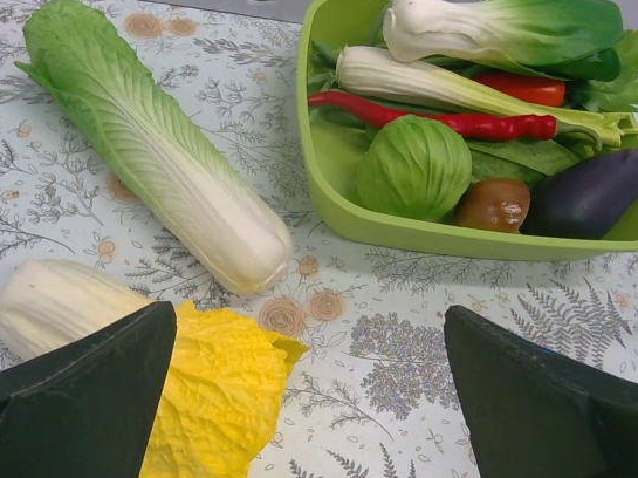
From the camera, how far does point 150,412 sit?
0.127 m

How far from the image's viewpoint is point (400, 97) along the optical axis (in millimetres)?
457

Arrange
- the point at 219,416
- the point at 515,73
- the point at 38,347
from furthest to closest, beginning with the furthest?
the point at 515,73 → the point at 38,347 → the point at 219,416

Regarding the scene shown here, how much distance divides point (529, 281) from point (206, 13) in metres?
0.458

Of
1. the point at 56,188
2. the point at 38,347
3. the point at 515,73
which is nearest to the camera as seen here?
the point at 38,347

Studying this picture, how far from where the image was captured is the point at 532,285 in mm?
457

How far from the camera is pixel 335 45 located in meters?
0.502

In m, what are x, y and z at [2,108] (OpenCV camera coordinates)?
(-0.288, -0.119, 0.415)

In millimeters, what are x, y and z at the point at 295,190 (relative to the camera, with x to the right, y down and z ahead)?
(-23, -46, 446)

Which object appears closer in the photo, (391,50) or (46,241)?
(46,241)

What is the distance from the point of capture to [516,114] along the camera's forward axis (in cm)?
45.5

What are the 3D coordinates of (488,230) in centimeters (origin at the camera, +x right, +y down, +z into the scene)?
(15.0, -0.8, 40.8)

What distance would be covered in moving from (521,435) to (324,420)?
0.914 feet

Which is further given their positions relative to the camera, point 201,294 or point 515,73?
point 515,73

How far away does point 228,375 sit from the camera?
25.8 cm

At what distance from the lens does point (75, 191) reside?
0.393 meters

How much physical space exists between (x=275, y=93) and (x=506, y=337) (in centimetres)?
43.7

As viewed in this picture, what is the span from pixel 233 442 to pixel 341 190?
27.1 cm

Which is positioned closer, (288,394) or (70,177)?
(288,394)

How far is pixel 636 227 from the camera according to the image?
1.440 ft

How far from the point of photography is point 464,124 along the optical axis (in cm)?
44.4

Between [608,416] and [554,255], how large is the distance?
1.338 feet

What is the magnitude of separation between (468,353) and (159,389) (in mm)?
91
